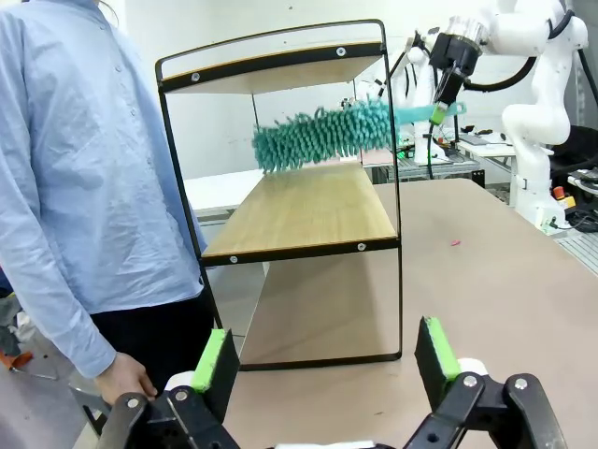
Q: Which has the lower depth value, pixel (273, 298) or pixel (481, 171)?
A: pixel (273, 298)
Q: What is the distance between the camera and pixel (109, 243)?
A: Pixel (109, 243) sits about 43.4 centimeters away.
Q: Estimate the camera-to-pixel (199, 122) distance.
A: It's 276.6 centimeters away.
